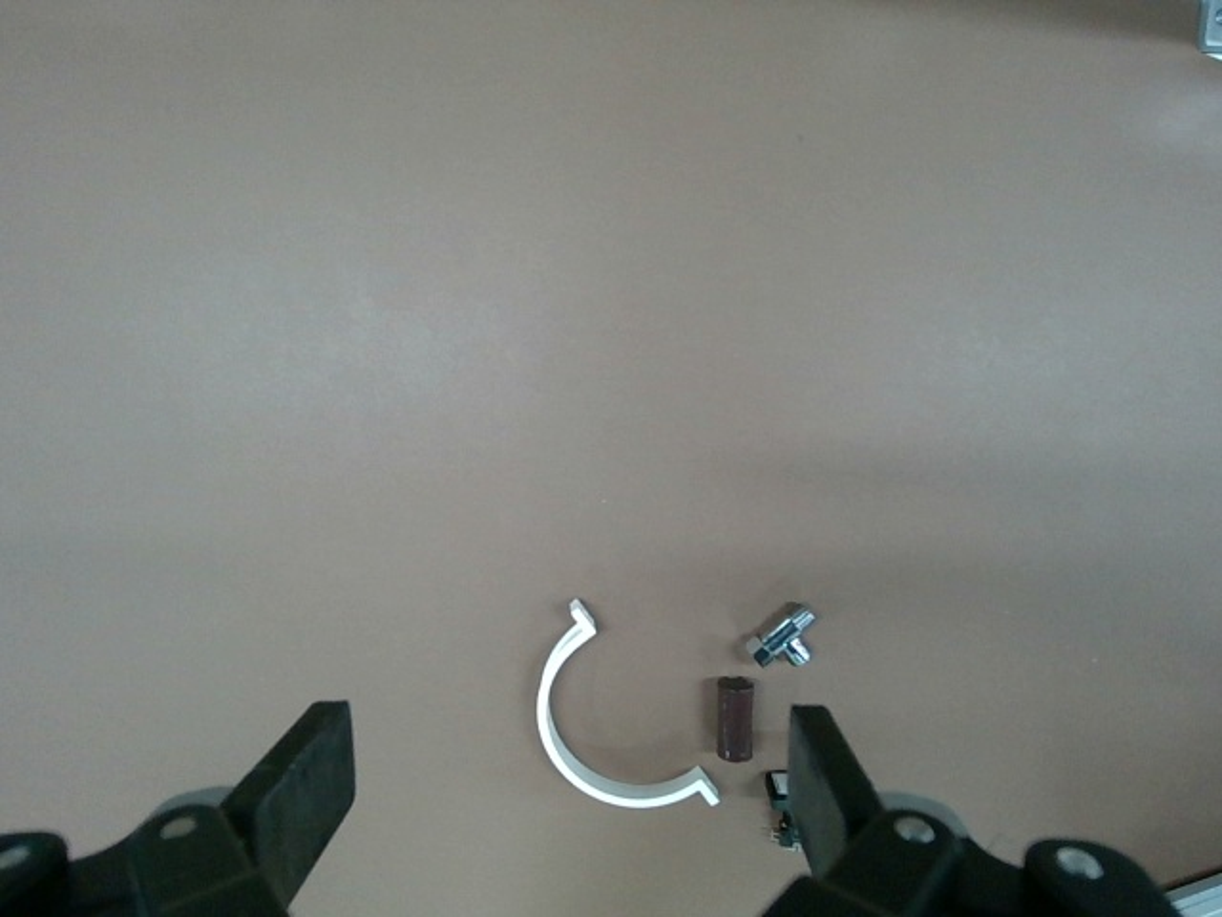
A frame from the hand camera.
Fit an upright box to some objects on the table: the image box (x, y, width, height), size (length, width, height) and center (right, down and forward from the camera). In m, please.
1. dark brown cylinder: [716, 676, 38, 86], [0.065, 0.027, 0.025], [0.100, 0.209, 0.596] m
2. silver metal pipe fitting: [745, 602, 72, 65], [0.059, 0.041, 0.018], [0.142, 0.146, 0.594] m

